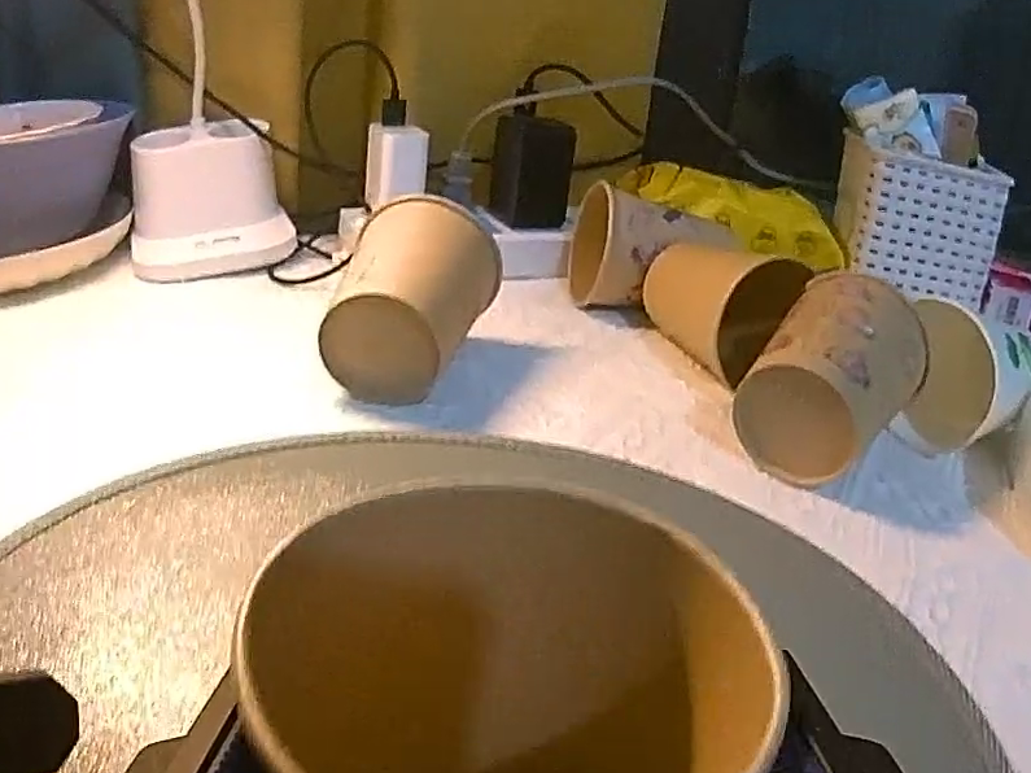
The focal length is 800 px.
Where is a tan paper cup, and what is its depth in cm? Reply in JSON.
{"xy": [419, 283], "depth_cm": 31.5}
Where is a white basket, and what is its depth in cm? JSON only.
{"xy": [916, 219], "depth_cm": 43.3}
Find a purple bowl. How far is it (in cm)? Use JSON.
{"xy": [8, 196], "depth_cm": 36.9}
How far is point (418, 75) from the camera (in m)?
0.466
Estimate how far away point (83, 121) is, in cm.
39.0
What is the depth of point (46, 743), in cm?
11.5
